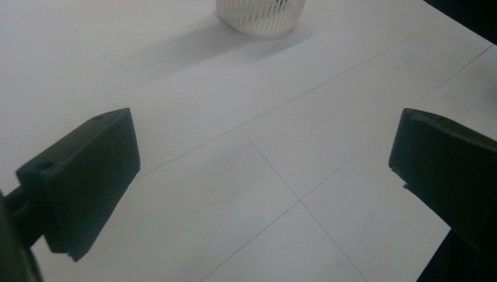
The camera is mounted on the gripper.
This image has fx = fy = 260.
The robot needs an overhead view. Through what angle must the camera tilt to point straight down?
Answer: Around 35°
